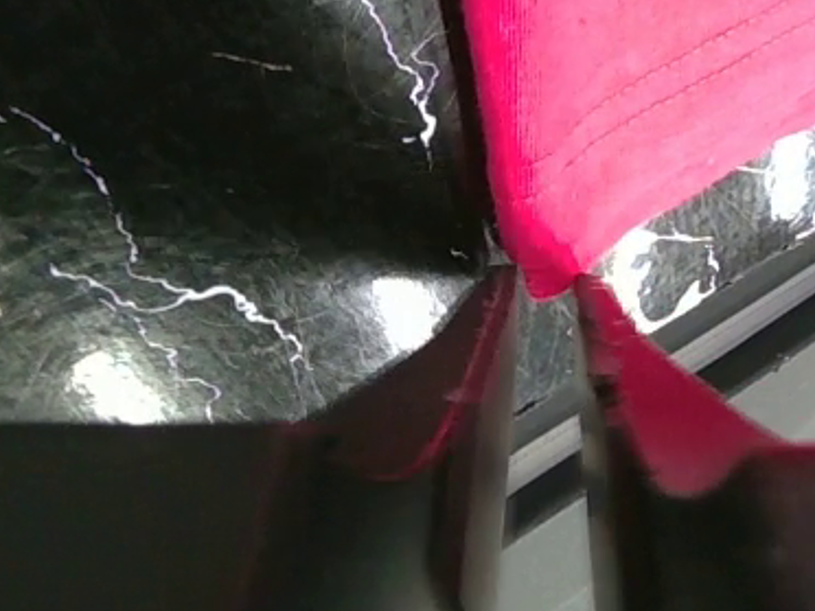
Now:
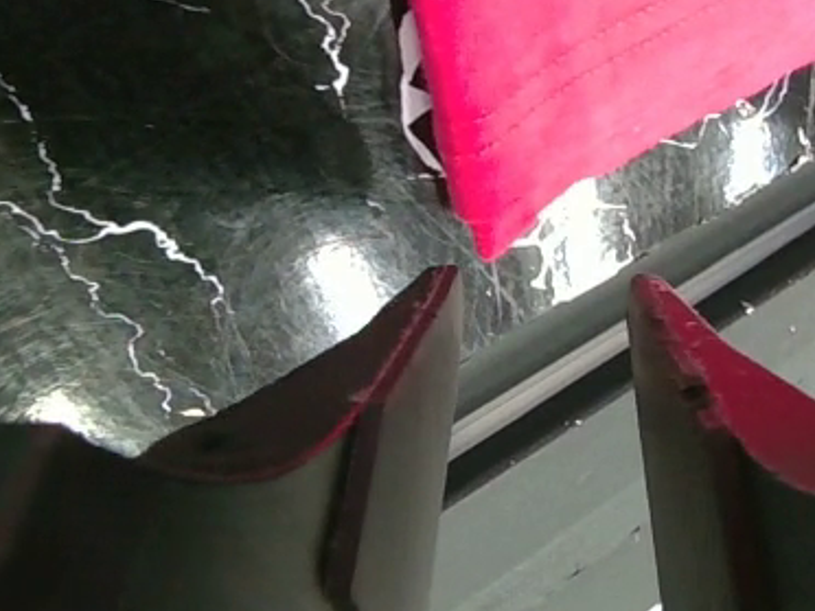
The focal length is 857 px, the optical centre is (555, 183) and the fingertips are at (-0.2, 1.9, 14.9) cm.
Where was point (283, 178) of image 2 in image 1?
[364, 234]
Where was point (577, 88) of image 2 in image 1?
[645, 121]
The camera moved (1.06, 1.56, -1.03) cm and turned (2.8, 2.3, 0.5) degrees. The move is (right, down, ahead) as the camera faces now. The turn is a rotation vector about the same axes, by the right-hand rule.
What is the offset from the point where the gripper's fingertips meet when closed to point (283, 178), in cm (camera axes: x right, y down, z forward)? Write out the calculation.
Match in image 1: (364, 234)
Lens distortion: small
Corrected for the turn = (364, 234) rotated by (-2.8, -2.3, -0.5) degrees = (327, 279)
Parallax in y = 279 − 178 = 101 px
Pixels from centre = 279 − 183 = 96 px
Depth = (focal length × move down − pixels from centre × move ahead) ÷ parallax = (857 × 1.56 − 96 × (-1.03)) ÷ 101 = (1336.92 − (-98.88)) ÷ 101 = 1435.8 ÷ 101 = 14.2 cm
Right of the camera = (x − centre x) × depth ÷ focal length = (283 − 555) × 14.2 ÷ 857 = -4.5 cm
Down from the camera = (y − centre y) × depth ÷ focal length = (178 − 183) × 14.2 ÷ 857 = -0.1 cm
Offset = (right, down, depth) − fingertips = (-4.5, -0.1, 14.2) − (-0.2, 1.9, 14.9) = (-4.3, -2.0, -0.7) cm
If I closed now, would that point be between the fingertips? maybe
